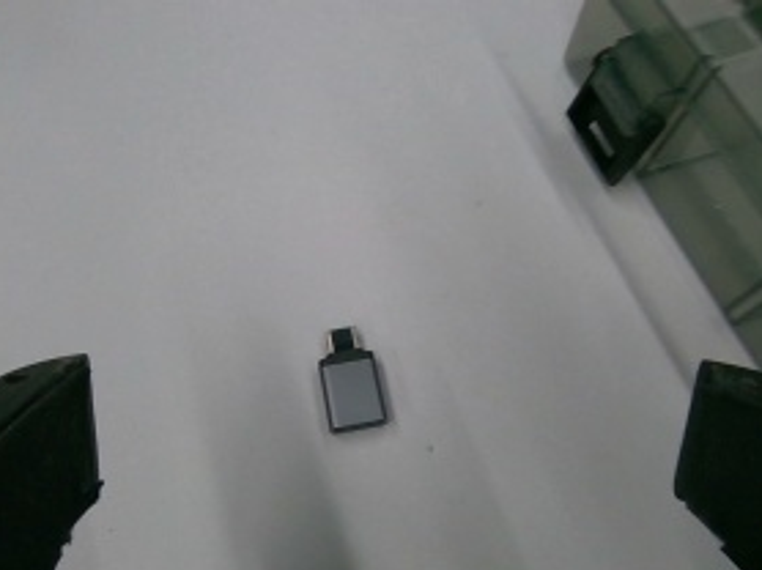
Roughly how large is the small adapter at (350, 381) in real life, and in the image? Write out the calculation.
Actual size ~ 2.6 cm
Edges: (340, 331), (360, 428)
Apparent size = sqrt((360 - 340)**2 + (428 - 331)**2) = 99 px
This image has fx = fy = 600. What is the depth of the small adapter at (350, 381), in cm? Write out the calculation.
Depth = focal length * actual size / apparent size = 600 * 2.6 / 99 = 15.8 cm
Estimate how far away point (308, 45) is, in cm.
20.1
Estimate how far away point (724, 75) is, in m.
0.138
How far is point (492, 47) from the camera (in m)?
0.196
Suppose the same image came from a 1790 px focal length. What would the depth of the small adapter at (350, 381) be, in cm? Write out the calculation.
Depth = focal length * actual size / apparent size = 1790 * 2.6 / 99 = 47.0 cm
